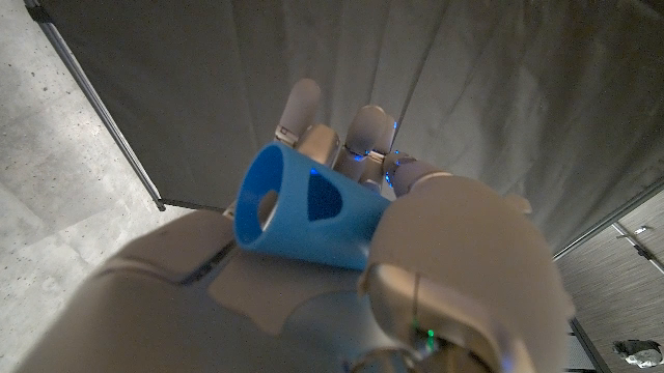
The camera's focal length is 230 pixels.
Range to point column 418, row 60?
I'd estimate 46.9 cm.

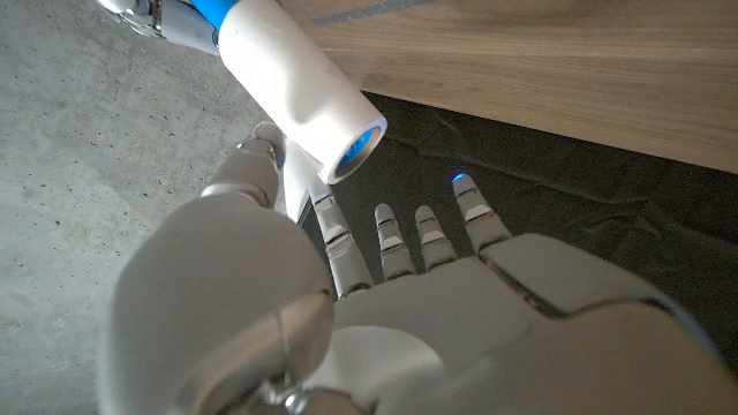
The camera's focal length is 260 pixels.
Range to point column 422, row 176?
I'd estimate 58.7 cm.

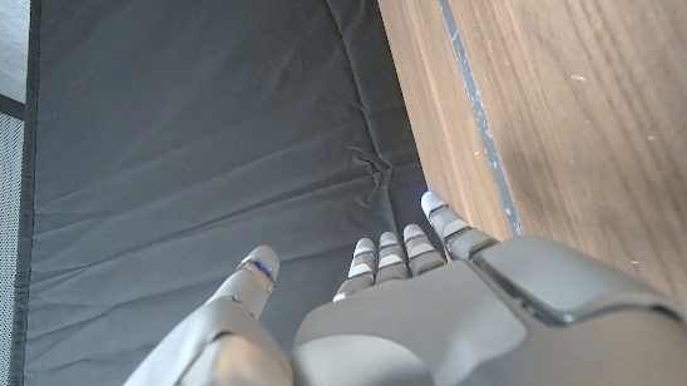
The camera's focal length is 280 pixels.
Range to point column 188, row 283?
I'd estimate 50.8 cm.

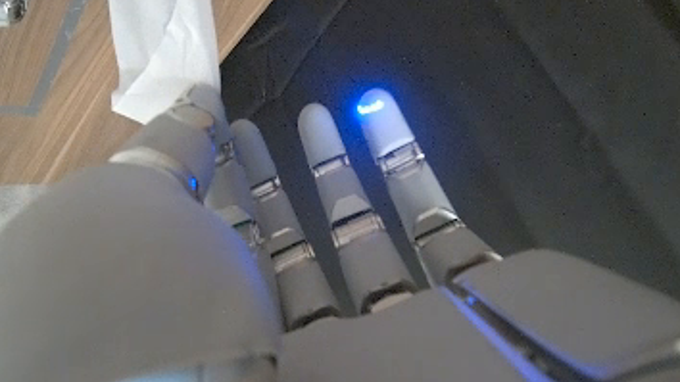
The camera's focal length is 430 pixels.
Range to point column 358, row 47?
I'd estimate 56.4 cm.

